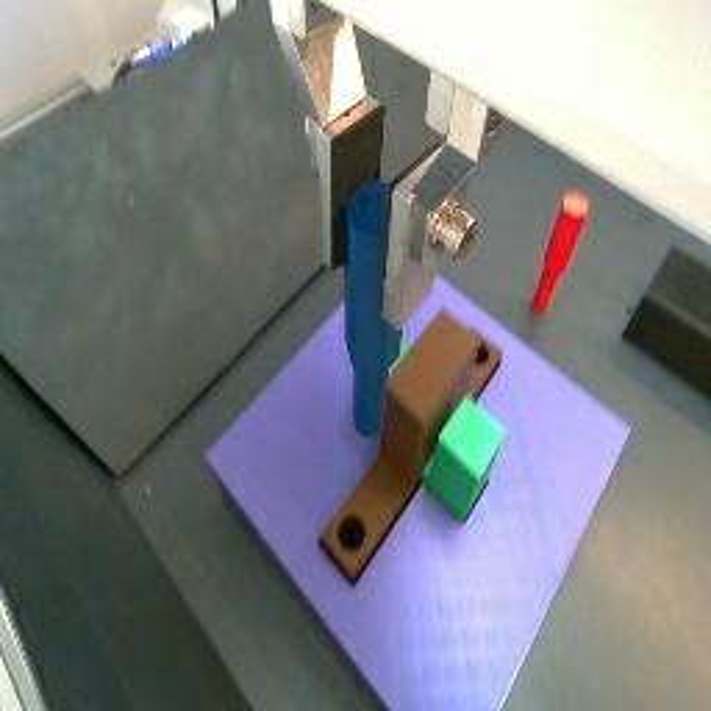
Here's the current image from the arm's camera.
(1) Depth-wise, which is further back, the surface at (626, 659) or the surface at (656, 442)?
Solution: the surface at (656, 442)
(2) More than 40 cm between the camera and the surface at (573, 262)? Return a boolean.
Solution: true
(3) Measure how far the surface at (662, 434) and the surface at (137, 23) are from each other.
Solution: 94.6 cm
